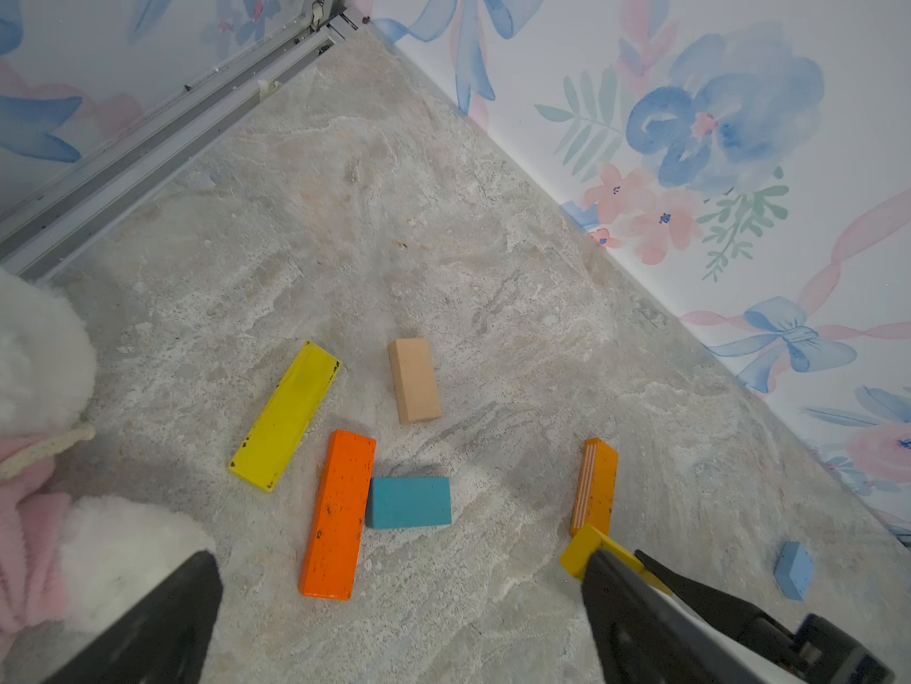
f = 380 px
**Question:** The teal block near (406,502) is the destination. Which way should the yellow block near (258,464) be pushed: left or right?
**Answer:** right

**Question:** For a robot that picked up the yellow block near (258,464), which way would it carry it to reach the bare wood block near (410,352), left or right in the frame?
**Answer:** right

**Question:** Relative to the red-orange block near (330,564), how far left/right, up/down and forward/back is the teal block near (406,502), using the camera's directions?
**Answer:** right 4.5 cm / up 2.2 cm / forward 3.1 cm

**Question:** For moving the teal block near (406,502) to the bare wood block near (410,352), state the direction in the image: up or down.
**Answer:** up

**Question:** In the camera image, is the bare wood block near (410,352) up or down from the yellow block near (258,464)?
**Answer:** up

